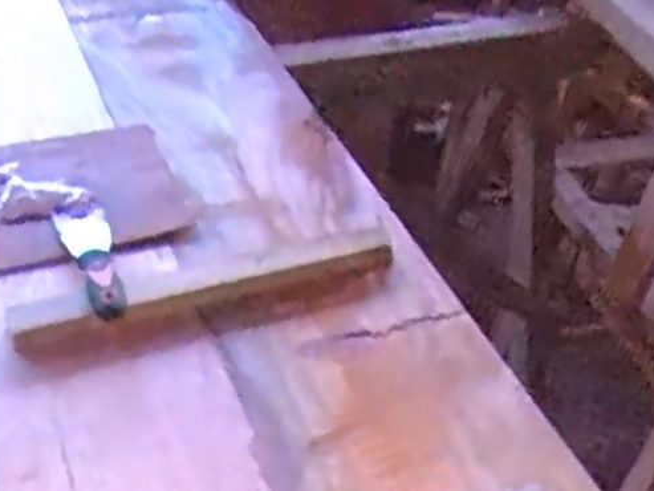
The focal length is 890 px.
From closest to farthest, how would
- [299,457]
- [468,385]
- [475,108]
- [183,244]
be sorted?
[299,457], [468,385], [183,244], [475,108]

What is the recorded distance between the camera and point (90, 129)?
1075 millimetres

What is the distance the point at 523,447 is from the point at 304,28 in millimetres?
1282

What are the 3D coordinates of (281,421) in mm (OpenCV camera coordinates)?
(-38, 149, 754)

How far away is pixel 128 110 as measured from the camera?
43.27 inches

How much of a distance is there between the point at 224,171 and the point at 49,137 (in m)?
0.21

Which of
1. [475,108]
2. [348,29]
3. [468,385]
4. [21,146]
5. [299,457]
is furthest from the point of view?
[348,29]

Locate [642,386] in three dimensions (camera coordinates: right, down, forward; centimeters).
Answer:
(55.3, 24.7, 154.9)

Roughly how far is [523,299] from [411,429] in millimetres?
1012

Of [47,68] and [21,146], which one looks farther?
[47,68]

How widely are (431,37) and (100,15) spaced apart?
521 millimetres

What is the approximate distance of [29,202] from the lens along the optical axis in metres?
0.93

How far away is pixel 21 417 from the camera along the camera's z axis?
28.68 inches

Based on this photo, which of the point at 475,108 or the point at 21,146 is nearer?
the point at 21,146

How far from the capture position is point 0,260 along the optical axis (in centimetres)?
87.0

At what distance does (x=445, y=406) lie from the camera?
777mm

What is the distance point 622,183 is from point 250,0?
943 millimetres

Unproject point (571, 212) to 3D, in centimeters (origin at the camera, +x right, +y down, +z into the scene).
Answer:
(43.3, -5.8, 156.9)

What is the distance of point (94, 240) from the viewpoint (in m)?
0.88

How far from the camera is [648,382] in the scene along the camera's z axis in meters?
1.53

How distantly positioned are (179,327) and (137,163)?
27.5 centimetres

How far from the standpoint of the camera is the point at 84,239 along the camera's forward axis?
0.88m

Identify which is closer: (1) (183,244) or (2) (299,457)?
(2) (299,457)
